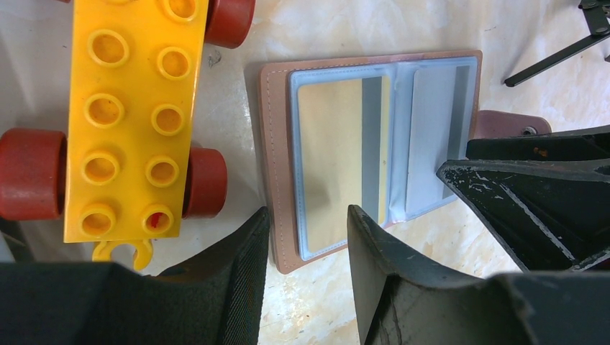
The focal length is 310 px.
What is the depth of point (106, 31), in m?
0.077
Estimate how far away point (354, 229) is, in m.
0.113
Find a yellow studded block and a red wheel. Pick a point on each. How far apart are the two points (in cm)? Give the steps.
Yellow studded block: at (138, 36), depth ≈ 8.3 cm
Red wheel: at (32, 147), depth ≈ 8.3 cm
Gap in the image plane ≈ 4.2 cm
Depth gap = 8.3 − 8.3 = 0.0 cm
Total distance = √(gap in the image plane² + depth gap²) = √(4.2² + 0.0²) = 4.2 cm
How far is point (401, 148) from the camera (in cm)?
18.3
